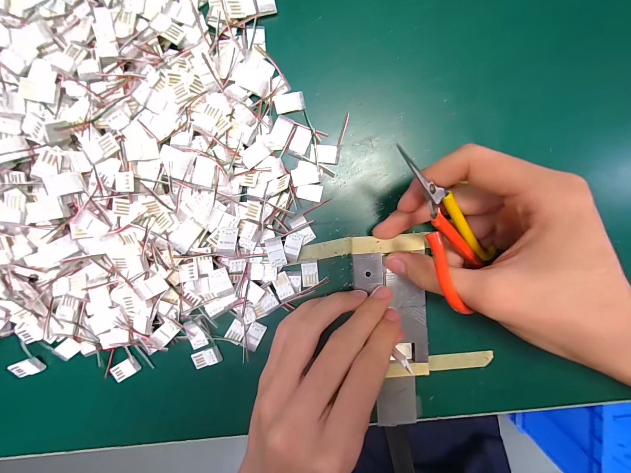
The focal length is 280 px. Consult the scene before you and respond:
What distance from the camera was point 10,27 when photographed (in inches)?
6.60

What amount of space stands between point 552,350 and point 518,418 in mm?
895

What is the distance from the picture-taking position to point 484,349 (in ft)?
0.683

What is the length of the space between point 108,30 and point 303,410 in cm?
24.1

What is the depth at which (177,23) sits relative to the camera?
0.176 metres

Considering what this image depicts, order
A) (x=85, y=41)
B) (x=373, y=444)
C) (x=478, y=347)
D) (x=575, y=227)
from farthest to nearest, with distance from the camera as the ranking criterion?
(x=373, y=444) > (x=478, y=347) > (x=85, y=41) > (x=575, y=227)

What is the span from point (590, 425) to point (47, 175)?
90.6 centimetres

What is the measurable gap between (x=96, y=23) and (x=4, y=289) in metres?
0.175

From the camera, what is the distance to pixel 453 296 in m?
0.155

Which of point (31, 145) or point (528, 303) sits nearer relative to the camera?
point (528, 303)

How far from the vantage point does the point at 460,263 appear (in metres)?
0.180

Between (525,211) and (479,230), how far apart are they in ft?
0.142

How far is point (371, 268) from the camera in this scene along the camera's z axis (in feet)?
0.633

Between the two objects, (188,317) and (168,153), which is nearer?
(168,153)

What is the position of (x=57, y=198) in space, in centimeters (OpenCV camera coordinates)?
(-15.2, -2.3, 16.7)

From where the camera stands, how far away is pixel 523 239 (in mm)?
140

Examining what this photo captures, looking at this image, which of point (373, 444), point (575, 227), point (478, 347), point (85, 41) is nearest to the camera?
point (575, 227)

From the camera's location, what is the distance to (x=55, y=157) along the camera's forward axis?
16.5 centimetres

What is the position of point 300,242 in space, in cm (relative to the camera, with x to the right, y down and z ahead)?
(-1.0, 0.4, 19.5)

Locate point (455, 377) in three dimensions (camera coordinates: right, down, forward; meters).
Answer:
(0.104, 0.105, 0.212)

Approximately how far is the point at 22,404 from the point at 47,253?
475mm

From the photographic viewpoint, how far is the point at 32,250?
173 millimetres

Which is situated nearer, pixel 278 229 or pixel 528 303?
pixel 528 303
